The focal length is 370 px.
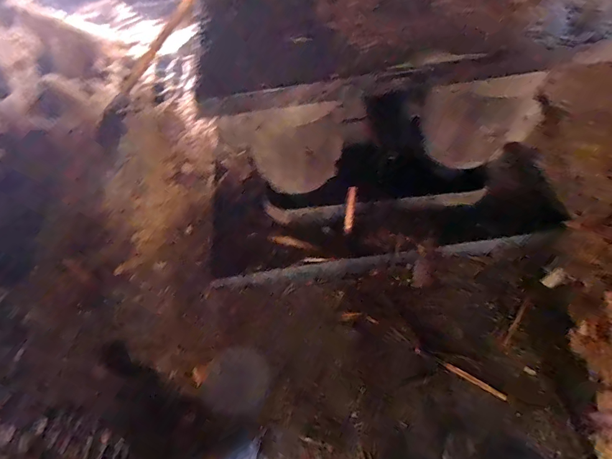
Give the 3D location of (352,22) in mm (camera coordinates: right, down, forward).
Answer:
(139, -611, 1083)

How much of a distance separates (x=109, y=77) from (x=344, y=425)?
2.224 m

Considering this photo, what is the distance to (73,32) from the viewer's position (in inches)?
84.13

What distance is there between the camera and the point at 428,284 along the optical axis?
1.501m

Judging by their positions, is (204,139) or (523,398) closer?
(523,398)

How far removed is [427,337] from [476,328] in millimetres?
185

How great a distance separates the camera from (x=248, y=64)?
1.448m

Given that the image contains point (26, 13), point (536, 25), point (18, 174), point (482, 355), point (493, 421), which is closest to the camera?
point (536, 25)

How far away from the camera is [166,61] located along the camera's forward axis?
7.573ft

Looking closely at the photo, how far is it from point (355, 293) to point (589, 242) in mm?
794

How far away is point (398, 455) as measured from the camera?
47.87 inches

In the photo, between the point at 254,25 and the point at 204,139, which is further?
the point at 204,139

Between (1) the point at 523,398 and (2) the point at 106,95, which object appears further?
(2) the point at 106,95

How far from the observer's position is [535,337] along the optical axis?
1.307 metres

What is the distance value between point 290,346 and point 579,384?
0.975 metres

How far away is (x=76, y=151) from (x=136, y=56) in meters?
0.908

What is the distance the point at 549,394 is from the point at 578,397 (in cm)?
8.1

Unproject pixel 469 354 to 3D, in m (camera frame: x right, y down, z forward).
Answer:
(0.618, 0.472, 1.389)

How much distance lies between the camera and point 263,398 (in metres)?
1.277

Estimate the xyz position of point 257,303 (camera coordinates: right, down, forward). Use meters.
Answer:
(-0.191, 0.289, 1.437)

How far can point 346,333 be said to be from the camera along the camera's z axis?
141.9cm

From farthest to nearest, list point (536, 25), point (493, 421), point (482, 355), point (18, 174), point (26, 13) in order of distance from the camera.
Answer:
point (26, 13), point (18, 174), point (482, 355), point (493, 421), point (536, 25)

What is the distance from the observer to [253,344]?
4.521ft
